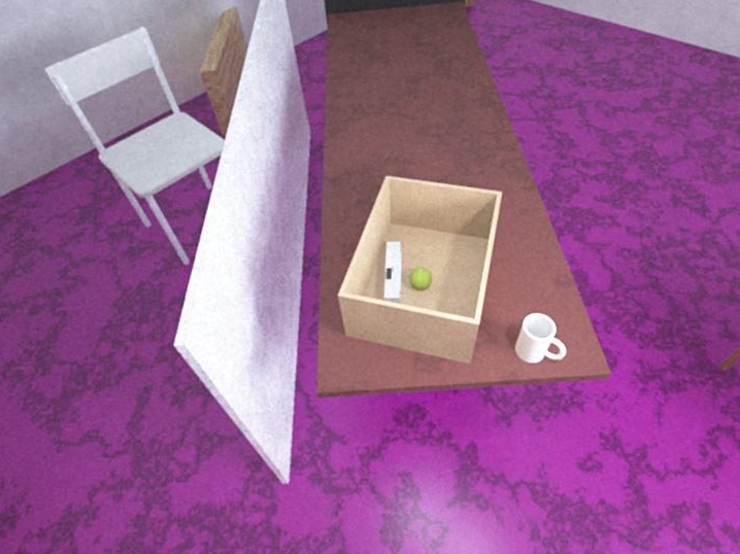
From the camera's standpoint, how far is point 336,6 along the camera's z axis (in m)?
2.23

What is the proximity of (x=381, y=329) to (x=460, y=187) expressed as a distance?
1.375 ft

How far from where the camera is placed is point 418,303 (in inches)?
46.49

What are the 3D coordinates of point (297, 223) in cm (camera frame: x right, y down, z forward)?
(-33.1, -24.2, 212.1)

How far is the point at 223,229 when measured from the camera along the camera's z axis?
1.10m

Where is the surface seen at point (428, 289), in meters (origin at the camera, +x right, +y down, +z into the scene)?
(0.150, 0.033, 1.204)

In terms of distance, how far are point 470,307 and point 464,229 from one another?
245 mm

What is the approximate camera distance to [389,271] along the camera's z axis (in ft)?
3.95

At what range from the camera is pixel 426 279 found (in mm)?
1161

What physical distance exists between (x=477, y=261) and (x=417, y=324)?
34.1 centimetres

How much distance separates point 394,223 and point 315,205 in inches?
44.79

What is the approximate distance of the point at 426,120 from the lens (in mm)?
1662

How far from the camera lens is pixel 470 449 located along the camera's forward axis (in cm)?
161.8

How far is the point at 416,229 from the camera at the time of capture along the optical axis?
133.8 cm

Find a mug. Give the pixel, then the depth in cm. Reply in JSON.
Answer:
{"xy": [535, 346], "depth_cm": 101.0}

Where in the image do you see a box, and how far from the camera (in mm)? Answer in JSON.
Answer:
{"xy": [393, 273], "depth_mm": 1199}

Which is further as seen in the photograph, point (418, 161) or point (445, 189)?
point (418, 161)

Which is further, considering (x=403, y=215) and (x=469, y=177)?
(x=469, y=177)

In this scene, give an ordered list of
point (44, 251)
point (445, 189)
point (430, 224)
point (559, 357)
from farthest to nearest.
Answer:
1. point (44, 251)
2. point (430, 224)
3. point (445, 189)
4. point (559, 357)
